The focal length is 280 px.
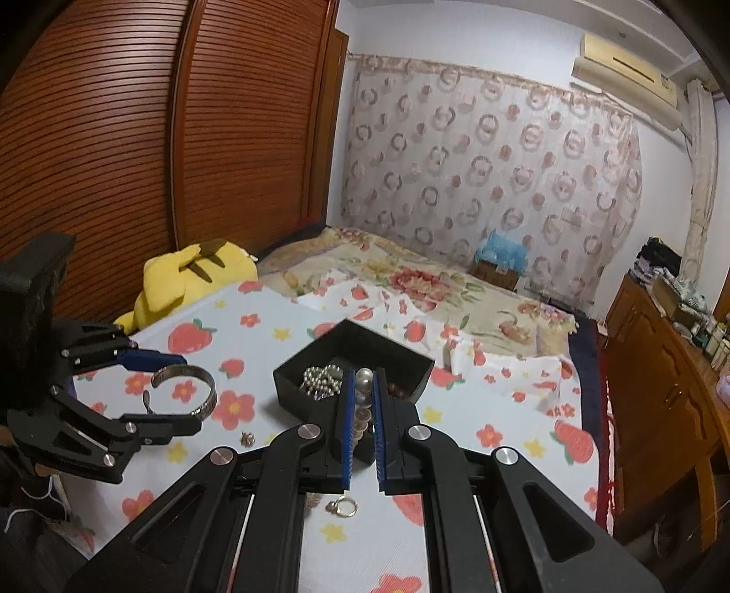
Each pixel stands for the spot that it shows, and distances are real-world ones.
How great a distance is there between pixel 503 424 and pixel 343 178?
2.320 metres

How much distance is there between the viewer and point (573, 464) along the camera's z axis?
238 mm

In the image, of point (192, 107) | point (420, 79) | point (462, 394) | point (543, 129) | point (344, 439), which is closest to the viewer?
point (344, 439)

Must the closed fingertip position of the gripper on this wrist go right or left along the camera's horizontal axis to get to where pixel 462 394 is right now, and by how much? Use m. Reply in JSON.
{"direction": "right", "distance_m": 0.128}

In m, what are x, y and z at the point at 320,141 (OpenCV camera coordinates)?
(-0.218, -0.827, 1.214)

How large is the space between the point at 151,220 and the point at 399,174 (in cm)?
176.9

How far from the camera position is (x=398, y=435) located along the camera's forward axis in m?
0.080

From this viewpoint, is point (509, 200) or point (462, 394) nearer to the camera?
point (462, 394)

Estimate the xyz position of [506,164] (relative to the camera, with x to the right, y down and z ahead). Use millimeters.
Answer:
(985, -990, 1575)

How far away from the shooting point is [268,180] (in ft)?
3.520

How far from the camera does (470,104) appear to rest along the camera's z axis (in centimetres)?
147.8

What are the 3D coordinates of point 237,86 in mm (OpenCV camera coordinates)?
(-455, -797, 698)

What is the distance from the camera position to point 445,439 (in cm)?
7.4

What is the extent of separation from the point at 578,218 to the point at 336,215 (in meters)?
1.994

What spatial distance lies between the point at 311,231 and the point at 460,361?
990mm

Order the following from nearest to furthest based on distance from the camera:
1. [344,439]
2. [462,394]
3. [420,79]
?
[344,439] < [462,394] < [420,79]

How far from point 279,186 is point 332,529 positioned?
1257 mm

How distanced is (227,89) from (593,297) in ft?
7.967

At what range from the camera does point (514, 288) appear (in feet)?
5.719

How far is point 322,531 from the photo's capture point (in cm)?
18.5

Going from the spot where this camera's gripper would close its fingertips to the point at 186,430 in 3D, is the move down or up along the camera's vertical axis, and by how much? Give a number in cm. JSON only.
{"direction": "down", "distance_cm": 4.0}

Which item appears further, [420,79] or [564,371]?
[420,79]

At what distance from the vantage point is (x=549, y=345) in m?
0.931

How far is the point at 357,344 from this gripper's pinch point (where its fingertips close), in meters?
0.227

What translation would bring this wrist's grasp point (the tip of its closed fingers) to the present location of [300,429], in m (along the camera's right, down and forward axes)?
(-0.020, 0.001, -0.050)

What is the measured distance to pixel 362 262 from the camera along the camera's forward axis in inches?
51.24
